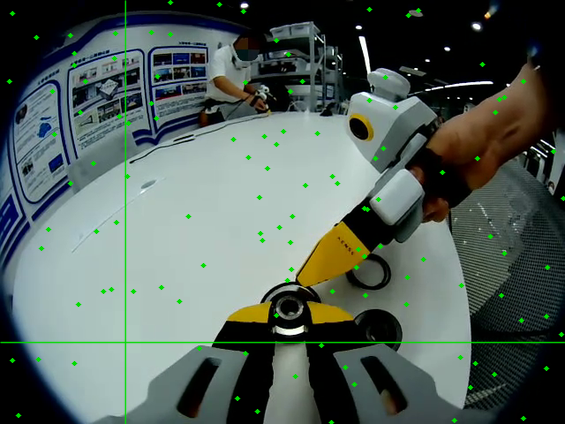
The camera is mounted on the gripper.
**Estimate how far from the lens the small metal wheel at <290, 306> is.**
0.12 metres

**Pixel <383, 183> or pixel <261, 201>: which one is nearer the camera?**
Pixel <383, 183>

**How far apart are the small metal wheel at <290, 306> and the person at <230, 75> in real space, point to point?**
1.54 metres

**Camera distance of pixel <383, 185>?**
0.10 metres

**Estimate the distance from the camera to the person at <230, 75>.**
1.07 metres

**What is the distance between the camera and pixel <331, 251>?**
0.11 metres

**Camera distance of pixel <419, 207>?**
0.10 metres

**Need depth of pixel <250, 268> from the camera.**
0.17 metres

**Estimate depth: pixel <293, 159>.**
0.41 metres

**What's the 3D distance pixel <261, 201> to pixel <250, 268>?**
0.12 metres

